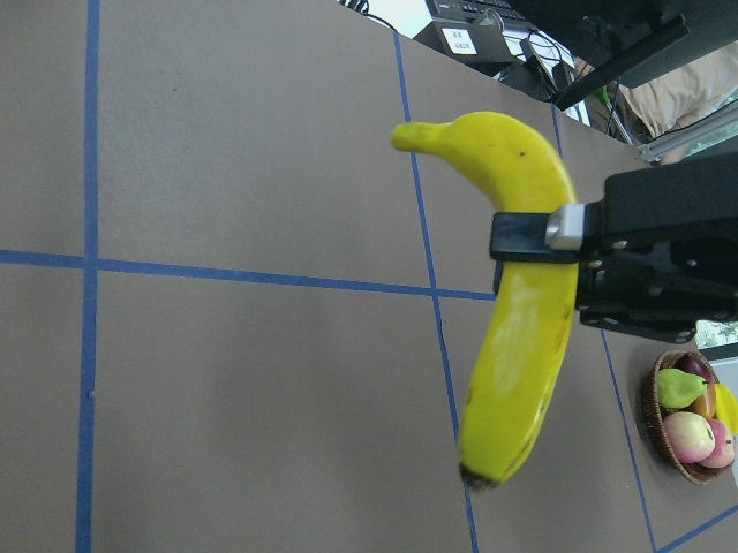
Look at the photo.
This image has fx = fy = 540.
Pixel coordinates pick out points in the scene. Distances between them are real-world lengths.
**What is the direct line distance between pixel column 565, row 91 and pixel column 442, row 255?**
approx 627 mm

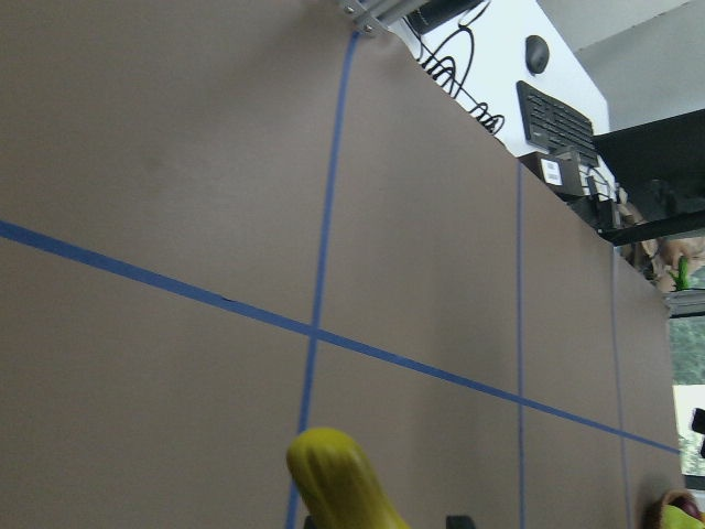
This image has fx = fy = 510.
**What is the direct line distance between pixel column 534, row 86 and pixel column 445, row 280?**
approx 824 mm

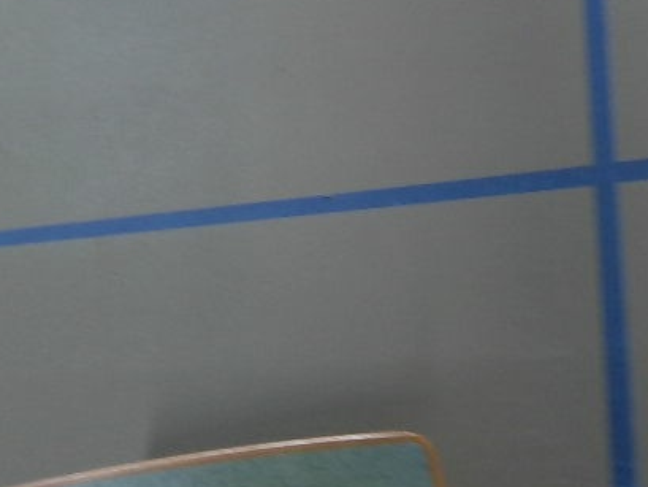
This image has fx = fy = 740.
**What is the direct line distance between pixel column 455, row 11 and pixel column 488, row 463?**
approx 226 mm

